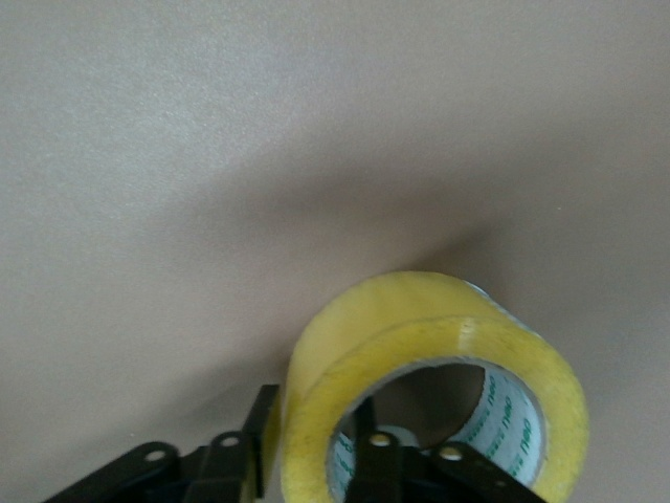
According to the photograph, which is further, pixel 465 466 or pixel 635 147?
pixel 635 147

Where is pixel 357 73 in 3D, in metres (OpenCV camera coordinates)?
(0.007, -0.066, 0.146)

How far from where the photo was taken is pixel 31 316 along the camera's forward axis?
0.16 meters

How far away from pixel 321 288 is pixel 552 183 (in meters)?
0.10

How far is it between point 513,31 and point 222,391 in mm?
182

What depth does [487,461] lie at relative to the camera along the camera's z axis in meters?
0.11

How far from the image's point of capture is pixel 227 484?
91 mm

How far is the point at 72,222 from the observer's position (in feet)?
0.49

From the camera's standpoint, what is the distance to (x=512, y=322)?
127 mm

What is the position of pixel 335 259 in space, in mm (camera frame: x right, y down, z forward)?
(-1, 1, 163)

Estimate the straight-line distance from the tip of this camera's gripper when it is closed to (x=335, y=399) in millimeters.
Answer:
45

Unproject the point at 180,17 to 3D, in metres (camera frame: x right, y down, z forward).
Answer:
(-0.053, -0.081, 0.136)

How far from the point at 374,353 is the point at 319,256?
53 millimetres

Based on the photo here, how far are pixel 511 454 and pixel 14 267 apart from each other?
0.656 feet

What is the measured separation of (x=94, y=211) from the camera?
0.487 feet

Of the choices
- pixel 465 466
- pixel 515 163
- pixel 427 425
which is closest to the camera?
pixel 465 466

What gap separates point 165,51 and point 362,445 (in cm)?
14.2

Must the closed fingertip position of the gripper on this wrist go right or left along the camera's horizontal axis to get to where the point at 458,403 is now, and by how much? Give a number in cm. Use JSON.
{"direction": "right", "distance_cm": 6.5}

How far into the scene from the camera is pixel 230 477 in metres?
0.10

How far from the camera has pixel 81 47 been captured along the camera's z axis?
0.442 feet

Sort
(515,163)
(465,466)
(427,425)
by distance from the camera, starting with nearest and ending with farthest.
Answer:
(465,466)
(515,163)
(427,425)

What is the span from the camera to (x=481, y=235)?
0.546 ft

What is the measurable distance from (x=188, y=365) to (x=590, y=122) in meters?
0.19

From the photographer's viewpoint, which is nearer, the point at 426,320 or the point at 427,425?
the point at 426,320

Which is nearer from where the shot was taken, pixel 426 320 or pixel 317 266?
pixel 426 320

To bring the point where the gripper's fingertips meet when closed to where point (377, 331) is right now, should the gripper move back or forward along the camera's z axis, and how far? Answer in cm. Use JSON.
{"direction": "back", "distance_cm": 4.1}

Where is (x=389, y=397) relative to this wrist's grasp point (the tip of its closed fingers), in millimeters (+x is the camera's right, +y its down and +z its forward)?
(33, 0, 15)
